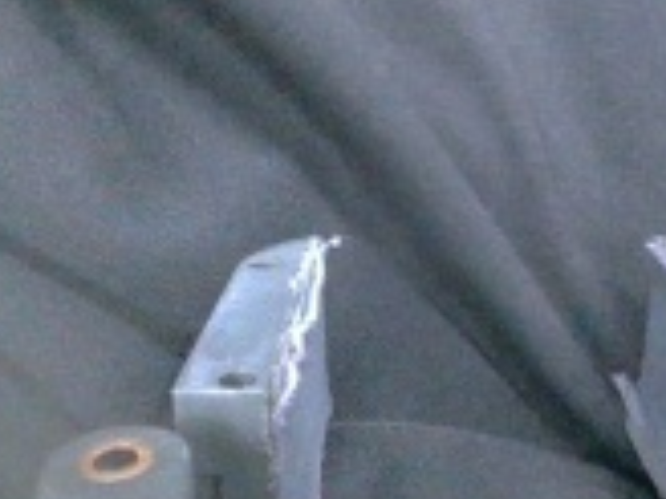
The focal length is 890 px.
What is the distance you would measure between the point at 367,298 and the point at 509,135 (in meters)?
0.040

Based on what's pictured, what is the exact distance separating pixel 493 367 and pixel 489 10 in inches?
2.63

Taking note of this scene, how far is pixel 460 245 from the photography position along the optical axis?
0.449ft

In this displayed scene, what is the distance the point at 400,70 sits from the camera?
0.526 ft

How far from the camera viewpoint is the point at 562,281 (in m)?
0.147

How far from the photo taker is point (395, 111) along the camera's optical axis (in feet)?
0.482

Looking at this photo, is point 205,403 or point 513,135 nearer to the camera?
point 205,403

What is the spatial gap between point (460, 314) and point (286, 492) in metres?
0.067

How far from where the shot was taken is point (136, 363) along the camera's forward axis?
5.39 inches

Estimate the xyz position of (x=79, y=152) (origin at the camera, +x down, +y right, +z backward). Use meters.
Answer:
(-0.016, -0.042, -0.151)

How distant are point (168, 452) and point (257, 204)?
0.076 m

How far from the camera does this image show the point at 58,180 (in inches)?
5.81

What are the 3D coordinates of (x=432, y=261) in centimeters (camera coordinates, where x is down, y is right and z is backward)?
(0.2, 1.6, -14.0)

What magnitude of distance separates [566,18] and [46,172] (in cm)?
9.7

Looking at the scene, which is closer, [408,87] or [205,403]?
[205,403]

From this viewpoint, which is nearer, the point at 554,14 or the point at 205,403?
the point at 205,403

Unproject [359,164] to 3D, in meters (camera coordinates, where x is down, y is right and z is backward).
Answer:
(-0.014, 0.005, -0.145)

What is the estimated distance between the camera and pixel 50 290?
14.4 centimetres

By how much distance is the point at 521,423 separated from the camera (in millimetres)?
144

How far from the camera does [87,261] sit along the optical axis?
14.3cm

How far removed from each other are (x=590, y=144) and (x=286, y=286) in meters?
0.086
